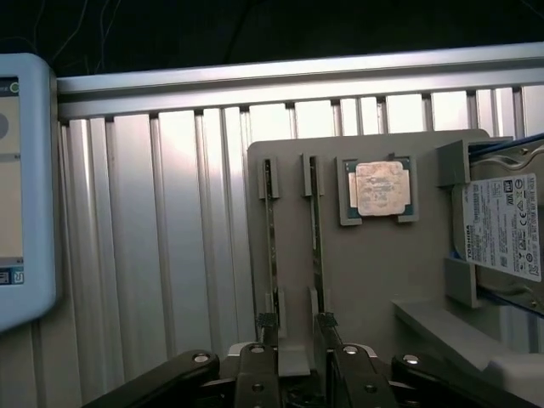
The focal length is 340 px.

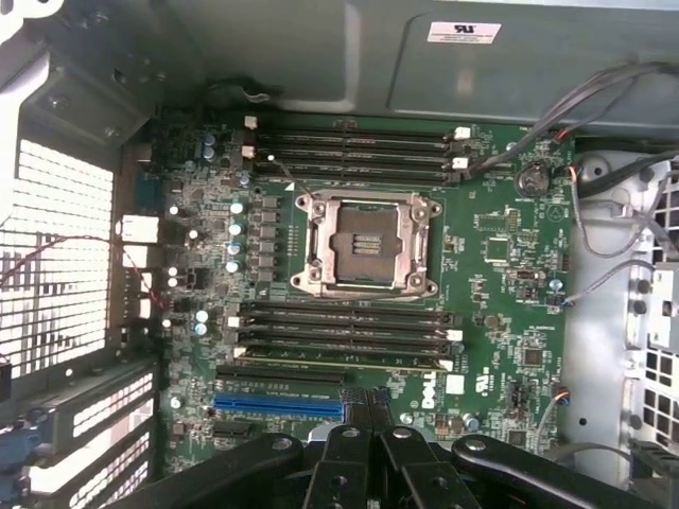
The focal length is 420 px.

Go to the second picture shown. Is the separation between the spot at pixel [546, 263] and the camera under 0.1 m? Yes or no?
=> no
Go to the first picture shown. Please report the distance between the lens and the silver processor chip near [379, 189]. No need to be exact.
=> ~0.27 m
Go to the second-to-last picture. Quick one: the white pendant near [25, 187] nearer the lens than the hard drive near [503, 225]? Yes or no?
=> no
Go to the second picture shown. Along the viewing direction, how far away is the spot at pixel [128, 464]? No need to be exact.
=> ~0.26 m
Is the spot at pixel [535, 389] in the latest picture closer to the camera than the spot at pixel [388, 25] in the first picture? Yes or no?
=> yes
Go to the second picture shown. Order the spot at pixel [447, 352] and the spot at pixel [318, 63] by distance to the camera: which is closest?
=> the spot at pixel [318, 63]
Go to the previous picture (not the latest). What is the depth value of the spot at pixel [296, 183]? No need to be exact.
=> ~0.28 m
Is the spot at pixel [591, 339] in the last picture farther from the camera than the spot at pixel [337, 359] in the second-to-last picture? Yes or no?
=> yes
